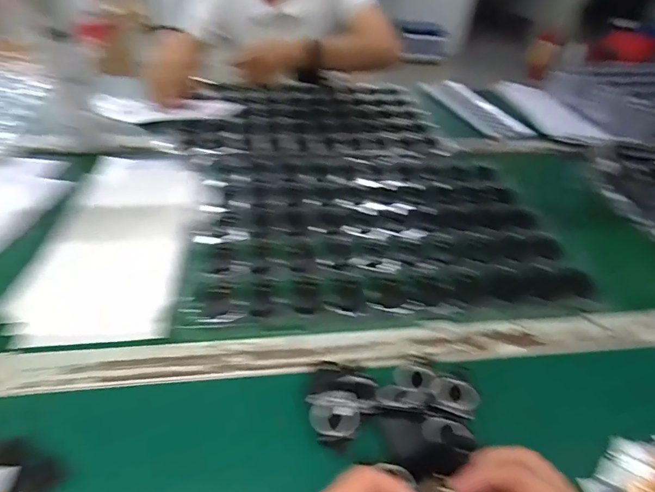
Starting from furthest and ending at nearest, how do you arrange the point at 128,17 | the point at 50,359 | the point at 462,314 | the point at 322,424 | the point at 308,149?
the point at 128,17
the point at 308,149
the point at 462,314
the point at 50,359
the point at 322,424

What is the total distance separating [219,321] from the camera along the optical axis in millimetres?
428

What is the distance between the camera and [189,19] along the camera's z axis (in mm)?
971

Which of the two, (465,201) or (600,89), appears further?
(600,89)

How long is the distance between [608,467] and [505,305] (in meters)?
0.18

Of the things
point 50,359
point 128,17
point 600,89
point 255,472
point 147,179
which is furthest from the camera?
point 600,89

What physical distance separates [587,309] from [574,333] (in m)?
0.04

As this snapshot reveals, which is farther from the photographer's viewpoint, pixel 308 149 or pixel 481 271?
pixel 308 149

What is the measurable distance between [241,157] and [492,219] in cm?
39.8

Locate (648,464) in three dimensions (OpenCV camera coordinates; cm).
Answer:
(25.6, 17.4, 33.2)

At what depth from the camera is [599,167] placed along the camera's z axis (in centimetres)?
71.8

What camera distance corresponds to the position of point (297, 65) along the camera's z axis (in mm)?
796

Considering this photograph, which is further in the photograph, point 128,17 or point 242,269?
point 128,17

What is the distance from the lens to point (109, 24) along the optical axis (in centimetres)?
92.1

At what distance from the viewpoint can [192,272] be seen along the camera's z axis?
18.56 inches

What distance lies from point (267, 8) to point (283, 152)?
0.48 m

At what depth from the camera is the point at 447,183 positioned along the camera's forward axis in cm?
67.2

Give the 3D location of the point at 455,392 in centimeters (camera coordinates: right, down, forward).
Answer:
(11.6, 13.3, 37.8)

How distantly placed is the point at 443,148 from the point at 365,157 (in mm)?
143

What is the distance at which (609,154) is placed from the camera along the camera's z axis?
0.71m

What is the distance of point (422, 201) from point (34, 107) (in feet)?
2.33

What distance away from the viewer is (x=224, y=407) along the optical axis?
1.830ft

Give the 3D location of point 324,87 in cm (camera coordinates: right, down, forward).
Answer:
(-0.7, -35.5, 93.3)
